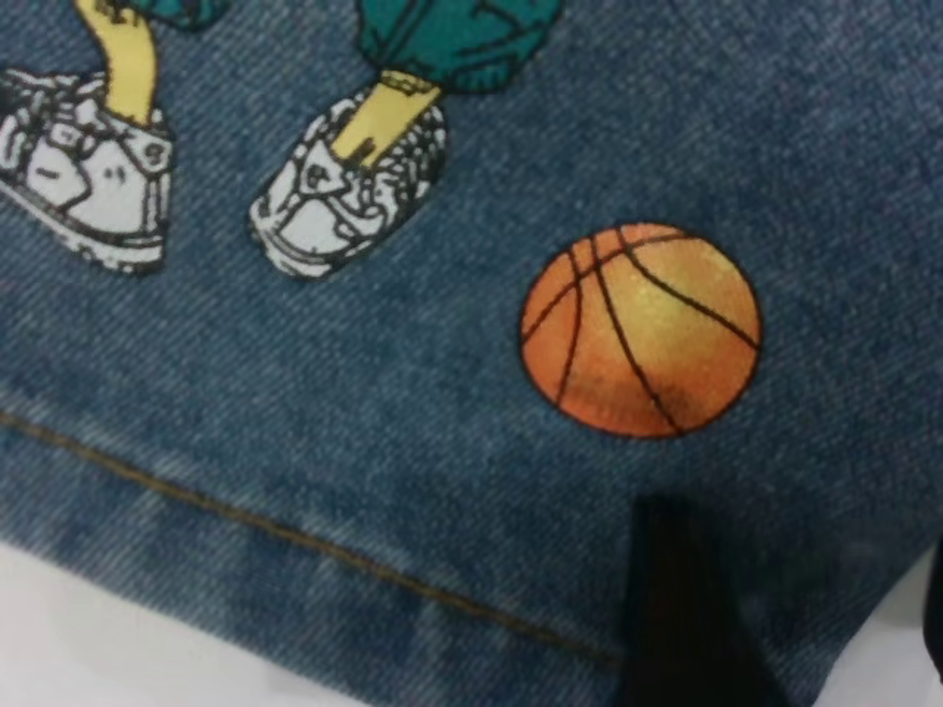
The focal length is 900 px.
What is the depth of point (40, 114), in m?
0.108
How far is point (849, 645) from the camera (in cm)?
12.5
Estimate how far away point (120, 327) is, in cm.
11.6
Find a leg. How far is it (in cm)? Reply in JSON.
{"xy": [123, 33], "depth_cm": 10.6}
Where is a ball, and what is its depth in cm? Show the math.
Position in the image: (640, 320)
Endpoints: (520, 330), (761, 330)
Size in pixels = 761 - 520 = 241 px
Real size ≈ 2.9 cm
Depth = focal length × real size / size in pixels = 900 × 2.9 / 241 = 10.8 cm
